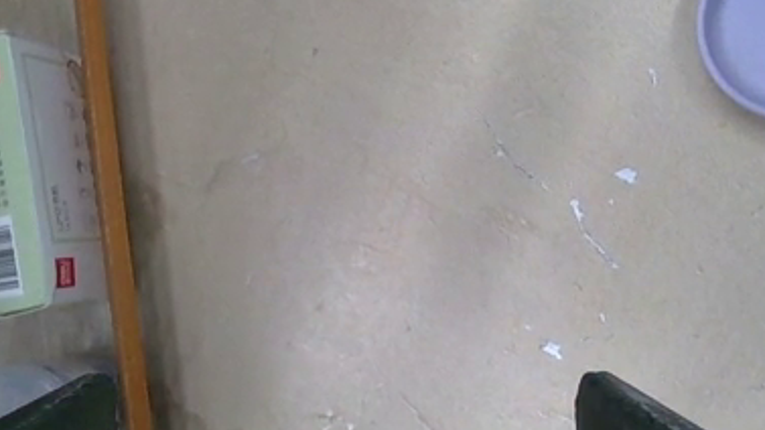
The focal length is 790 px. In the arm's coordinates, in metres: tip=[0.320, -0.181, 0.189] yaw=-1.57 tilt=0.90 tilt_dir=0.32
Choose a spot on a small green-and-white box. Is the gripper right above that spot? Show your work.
Small green-and-white box: at (23, 173)
Going straight down, the gripper lands at: (525, 328)
Gap right in the image ~ -0.187 m
Gap up in the image ~ 0.061 m
Image right, in the arm's axes = (cos(yaw), sin(yaw)) = (cos(-1.57), sin(-1.57)) = (0.001, -1.000)
Image up, in the arm's axes = (-sin(yaw), cos(yaw)) = (1.000, 0.001)
Move = gap right * image right + gap up * image up = -0.187 * (0.001, -1.000) + 0.061 * (1.000, 0.001) = (0.061, 0.187) m
New position = tip + move = (0.320, -0.181) + (0.061, 0.187) = (0.381, 0.006) m
Distance to move = sqrt(0.061**2 + 0.187**2) = 0.197 m
Lined up (within 0.02 m)? 0.197 >= 0.02, so no
